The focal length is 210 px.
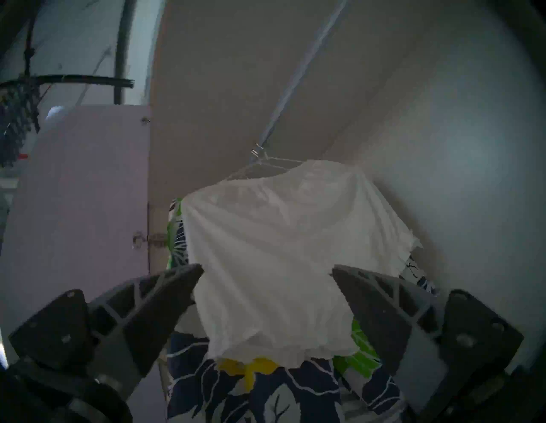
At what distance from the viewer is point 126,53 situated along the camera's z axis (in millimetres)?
1547

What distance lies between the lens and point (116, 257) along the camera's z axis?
547mm

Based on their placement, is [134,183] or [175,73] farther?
[134,183]

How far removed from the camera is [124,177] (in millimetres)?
676

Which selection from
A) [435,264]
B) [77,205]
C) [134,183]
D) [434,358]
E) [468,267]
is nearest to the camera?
[434,358]

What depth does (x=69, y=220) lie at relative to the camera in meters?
0.53

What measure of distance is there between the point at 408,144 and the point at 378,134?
0.285 feet

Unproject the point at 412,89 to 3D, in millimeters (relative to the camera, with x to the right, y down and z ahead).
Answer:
(339, -284, 432)

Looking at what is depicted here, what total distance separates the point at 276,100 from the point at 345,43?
0.18 m

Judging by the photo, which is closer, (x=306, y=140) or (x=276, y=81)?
(x=276, y=81)

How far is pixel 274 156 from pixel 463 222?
474 millimetres

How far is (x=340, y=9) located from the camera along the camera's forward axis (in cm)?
29.7

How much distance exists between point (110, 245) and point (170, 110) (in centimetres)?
43.2

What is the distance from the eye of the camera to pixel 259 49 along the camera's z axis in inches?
13.80

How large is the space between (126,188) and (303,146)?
600mm

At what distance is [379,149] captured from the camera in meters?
0.52

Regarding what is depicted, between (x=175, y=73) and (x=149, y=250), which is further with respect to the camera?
(x=149, y=250)

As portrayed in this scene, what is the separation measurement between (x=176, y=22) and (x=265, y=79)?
0.19 m

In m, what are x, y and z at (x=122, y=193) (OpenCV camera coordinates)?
(-0.492, -0.052, 0.647)

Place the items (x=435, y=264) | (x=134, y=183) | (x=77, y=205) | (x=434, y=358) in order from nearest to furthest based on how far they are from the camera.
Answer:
1. (x=434, y=358)
2. (x=435, y=264)
3. (x=77, y=205)
4. (x=134, y=183)

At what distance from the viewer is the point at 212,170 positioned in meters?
0.59

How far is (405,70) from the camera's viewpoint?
442 mm

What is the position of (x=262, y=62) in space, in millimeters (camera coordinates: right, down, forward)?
(-14, -280, 371)
